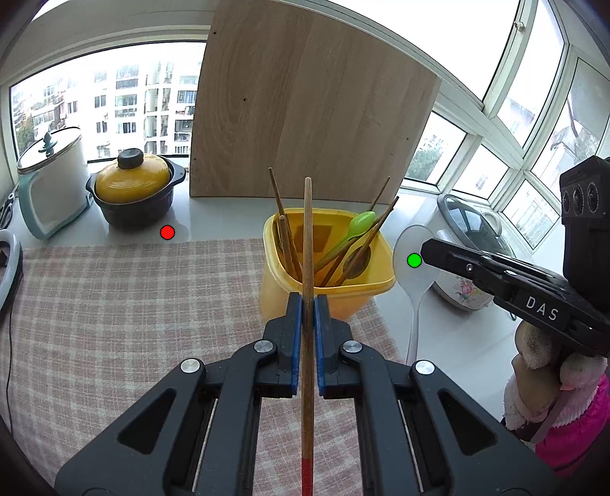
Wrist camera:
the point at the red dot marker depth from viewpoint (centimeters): 36
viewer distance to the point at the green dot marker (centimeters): 16
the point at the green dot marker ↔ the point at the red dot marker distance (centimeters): 38
